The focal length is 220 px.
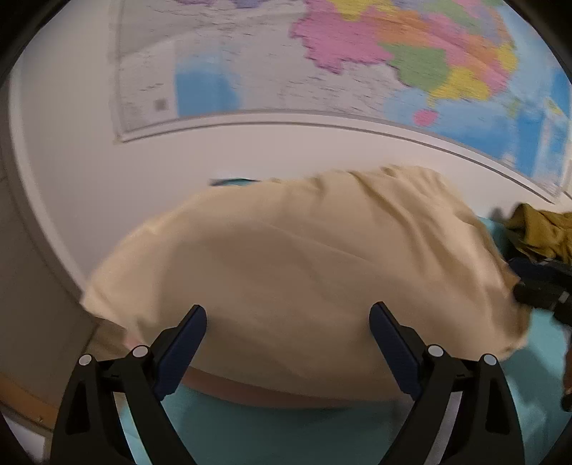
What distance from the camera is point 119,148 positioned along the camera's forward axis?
0.971ft

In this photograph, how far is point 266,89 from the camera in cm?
22.2

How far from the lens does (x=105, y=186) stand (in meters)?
0.361

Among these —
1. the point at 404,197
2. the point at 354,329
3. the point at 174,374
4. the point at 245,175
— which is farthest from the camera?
the point at 245,175

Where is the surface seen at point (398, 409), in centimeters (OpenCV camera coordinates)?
(9.5, 14.0, 12.8)

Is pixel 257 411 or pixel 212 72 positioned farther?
pixel 212 72

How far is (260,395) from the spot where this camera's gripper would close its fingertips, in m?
0.080

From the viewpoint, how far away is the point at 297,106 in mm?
233

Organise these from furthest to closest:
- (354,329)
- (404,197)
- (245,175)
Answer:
(245,175)
(404,197)
(354,329)

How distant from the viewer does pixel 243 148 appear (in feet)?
0.931

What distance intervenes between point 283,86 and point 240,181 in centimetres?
15.4

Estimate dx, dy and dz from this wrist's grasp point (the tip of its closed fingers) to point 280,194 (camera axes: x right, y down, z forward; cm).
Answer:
(-0.6, -9.5, 13.8)

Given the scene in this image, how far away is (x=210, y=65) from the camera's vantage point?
202 mm

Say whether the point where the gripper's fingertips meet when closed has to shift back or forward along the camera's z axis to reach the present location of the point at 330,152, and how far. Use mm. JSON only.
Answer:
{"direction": "forward", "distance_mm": 139}

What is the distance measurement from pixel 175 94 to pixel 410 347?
1.190 ft

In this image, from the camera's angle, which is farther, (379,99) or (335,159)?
(335,159)

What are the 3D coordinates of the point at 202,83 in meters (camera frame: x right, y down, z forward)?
(-0.111, -0.212, 0.219)

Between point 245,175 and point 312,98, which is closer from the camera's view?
point 312,98

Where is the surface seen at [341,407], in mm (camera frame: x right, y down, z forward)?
(45, 131, 136)

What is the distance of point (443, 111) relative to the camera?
0.189 metres

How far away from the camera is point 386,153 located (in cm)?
25.4

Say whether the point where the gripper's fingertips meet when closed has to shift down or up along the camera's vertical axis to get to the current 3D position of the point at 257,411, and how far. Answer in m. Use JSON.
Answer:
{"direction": "down", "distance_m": 0.098}

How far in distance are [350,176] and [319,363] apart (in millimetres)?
212

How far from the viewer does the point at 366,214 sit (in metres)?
0.208

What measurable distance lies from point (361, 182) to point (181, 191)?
29.2 centimetres

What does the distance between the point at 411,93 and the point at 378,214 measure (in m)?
0.165

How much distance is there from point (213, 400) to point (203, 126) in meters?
0.324
